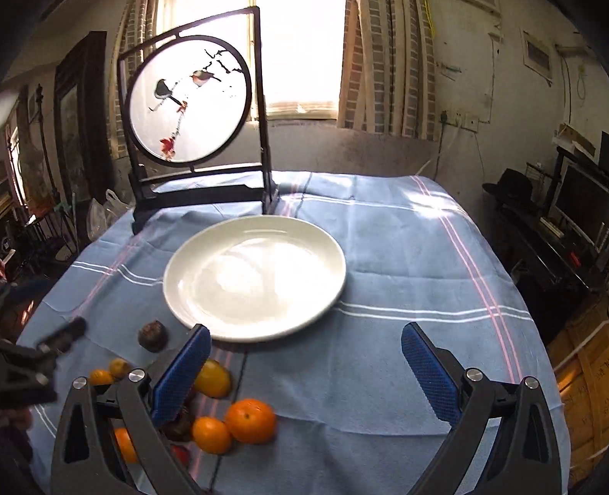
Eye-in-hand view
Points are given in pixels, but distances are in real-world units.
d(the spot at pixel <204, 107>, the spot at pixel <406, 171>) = 38.2 inches
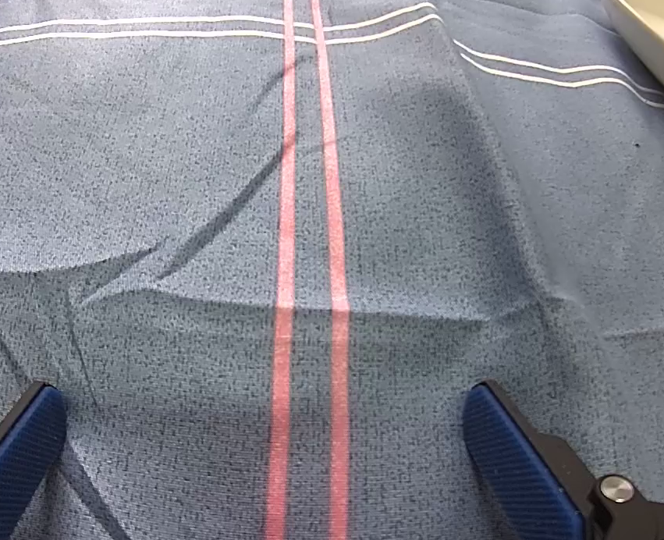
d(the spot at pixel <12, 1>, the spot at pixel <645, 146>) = 13.2 inches
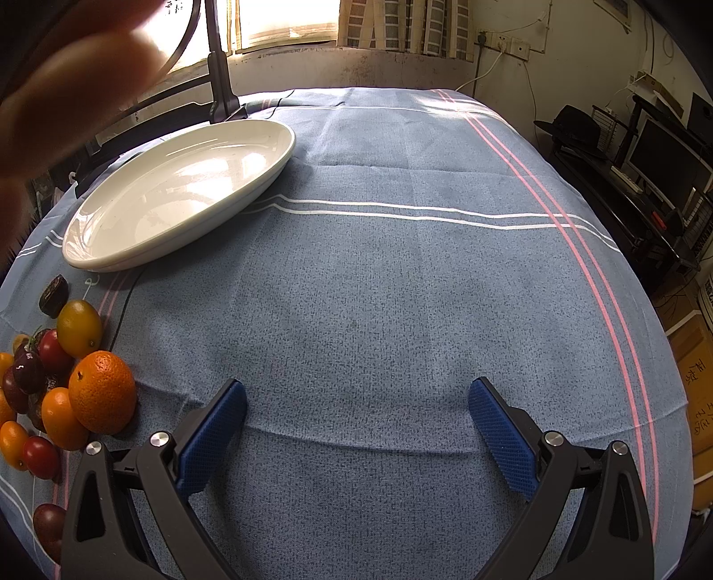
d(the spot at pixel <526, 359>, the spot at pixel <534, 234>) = 3.9 inches
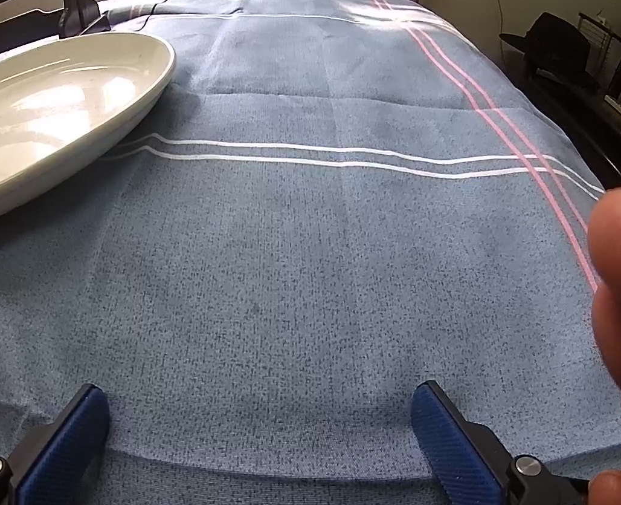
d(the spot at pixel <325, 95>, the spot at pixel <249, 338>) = 7.2 inches
